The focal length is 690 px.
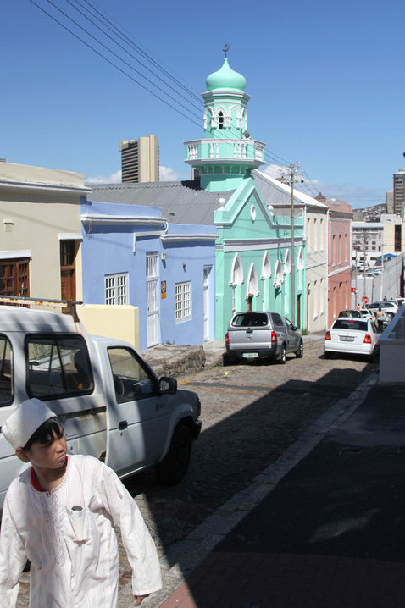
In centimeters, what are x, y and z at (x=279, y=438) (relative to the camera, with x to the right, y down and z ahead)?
(116, 203, 1044)

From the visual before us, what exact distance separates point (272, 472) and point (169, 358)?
8928 mm

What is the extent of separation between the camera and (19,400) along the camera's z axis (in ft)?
17.6

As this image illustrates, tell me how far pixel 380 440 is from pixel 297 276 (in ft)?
98.0

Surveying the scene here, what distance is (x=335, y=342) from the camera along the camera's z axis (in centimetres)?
2192

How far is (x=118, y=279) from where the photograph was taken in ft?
57.9

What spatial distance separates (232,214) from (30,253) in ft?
48.0

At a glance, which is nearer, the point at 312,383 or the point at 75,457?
the point at 75,457

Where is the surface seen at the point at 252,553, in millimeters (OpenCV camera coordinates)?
(424, 2134, 5942)

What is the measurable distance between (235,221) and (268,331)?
30.3 ft

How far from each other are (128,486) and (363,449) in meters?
3.36

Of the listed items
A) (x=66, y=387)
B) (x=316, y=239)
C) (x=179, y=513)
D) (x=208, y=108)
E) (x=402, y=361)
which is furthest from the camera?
(x=316, y=239)

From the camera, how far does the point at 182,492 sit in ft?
25.3

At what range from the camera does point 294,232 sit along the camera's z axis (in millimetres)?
38122

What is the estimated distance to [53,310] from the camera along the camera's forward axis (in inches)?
510

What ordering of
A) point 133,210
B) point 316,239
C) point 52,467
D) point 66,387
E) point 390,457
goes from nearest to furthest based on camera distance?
1. point 52,467
2. point 66,387
3. point 390,457
4. point 133,210
5. point 316,239

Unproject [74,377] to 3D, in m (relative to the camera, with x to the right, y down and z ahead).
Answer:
(-1.13, 0.65, 6.13)

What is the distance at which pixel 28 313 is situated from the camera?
562 centimetres

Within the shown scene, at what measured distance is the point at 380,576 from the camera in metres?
5.28

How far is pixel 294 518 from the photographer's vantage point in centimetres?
670

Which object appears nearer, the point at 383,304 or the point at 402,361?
the point at 402,361

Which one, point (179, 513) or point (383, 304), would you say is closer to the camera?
point (179, 513)

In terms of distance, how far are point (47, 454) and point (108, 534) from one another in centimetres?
54
